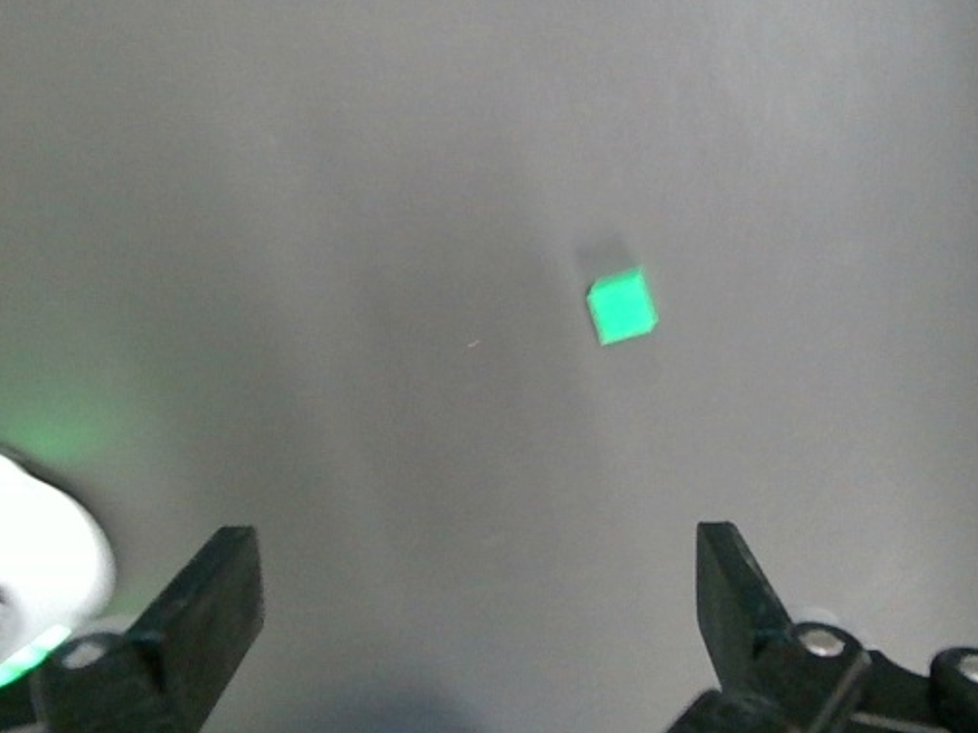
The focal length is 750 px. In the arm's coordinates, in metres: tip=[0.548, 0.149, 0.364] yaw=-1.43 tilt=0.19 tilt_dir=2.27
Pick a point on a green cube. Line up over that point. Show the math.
Green cube: pixel (622, 306)
Going straight down, the gripper lands at: (594, 287)
Error right in the picture ≈ 0.019 m
Error up in the picture ≈ -0.012 m
Picture right, in the arm's axes = (cos(yaw), sin(yaw)) = (cos(-1.43), sin(-1.43)) = (0.140, -0.990)
Picture up, in the arm's axes = (-sin(yaw), cos(yaw)) = (0.990, 0.140)
Move = error right × picture right + error up × picture up = 0.019 × (0.140, -0.990) + (-0.012) × (0.990, 0.140) = (-0.009, -0.020) m
New position = tip + move = (0.548, 0.149) + (-0.009, -0.020) = (0.539, 0.129) m
Length of the move = √((-0.009)² + (-0.020)²) = 0.022 m
Lined up before moving (within 0.02 m)? 0.022 ≥ 0.02, so no
